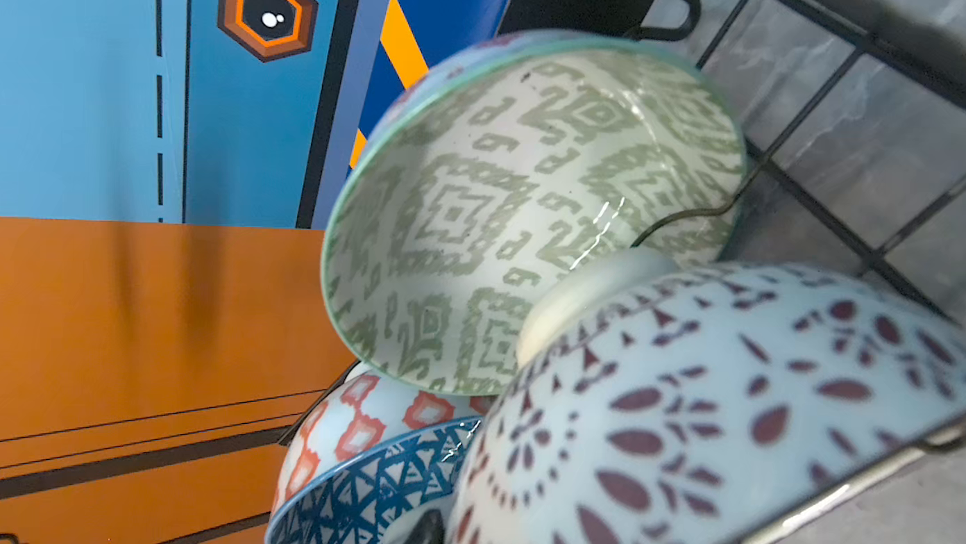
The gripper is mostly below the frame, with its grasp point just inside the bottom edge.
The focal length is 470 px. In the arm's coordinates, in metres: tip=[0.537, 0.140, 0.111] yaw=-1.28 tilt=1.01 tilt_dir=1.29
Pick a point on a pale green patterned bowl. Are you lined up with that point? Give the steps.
Pale green patterned bowl: at (518, 213)
Going straight down, the gripper lands at: (760, 433)
Offset right in the picture ~ -0.066 m
Offset up in the picture ~ 0.069 m
Picture right, in the arm's axes = (cos(yaw), sin(yaw)) = (cos(-1.28), sin(-1.28)) = (0.287, -0.958)
Picture up, in the arm's axes = (-sin(yaw), cos(yaw)) = (0.958, 0.287)
Move = offset right * picture right + offset up * picture up = -0.066 * (0.287, -0.958) + 0.069 * (0.958, 0.287) = (0.047, 0.083) m
New position = tip + move = (0.537, 0.140) + (0.047, 0.083) = (0.584, 0.223) m
Distance to move = sqrt(0.047**2 + 0.083**2) = 0.095 m
Lined up (within 0.02 m)? 0.095 >= 0.02, so no
